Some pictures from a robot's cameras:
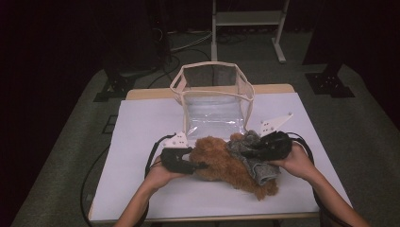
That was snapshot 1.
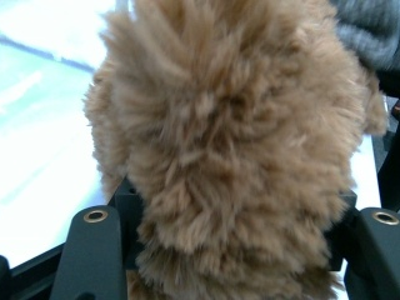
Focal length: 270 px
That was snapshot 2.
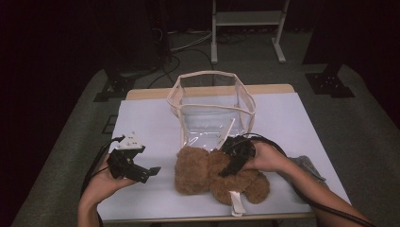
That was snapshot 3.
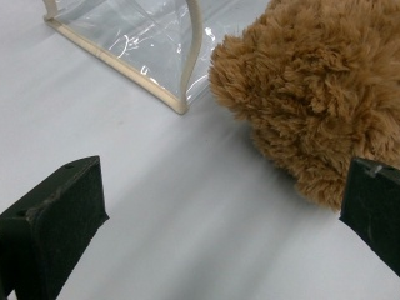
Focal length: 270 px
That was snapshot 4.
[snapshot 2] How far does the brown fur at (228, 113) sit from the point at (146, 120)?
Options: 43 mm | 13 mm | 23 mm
23 mm
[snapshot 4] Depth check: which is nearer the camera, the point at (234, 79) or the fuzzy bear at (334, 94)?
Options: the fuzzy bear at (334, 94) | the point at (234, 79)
the fuzzy bear at (334, 94)
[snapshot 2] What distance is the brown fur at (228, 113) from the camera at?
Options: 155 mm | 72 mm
72 mm
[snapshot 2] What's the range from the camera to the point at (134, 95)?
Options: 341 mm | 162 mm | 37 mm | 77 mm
77 mm
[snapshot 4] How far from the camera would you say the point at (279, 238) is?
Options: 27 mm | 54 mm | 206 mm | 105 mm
206 mm
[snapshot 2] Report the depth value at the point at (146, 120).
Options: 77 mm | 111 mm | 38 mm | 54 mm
77 mm
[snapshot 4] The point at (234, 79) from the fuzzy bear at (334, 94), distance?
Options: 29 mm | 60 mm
60 mm
